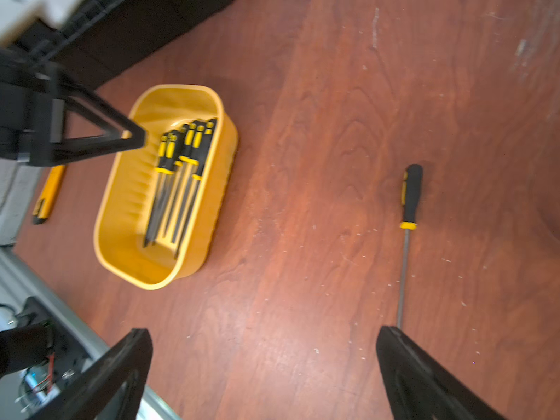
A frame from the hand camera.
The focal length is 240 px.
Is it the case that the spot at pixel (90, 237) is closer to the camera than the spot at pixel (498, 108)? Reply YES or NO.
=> NO
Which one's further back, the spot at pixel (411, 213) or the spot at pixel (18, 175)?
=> the spot at pixel (18, 175)
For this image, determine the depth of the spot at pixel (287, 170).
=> 30.7 cm
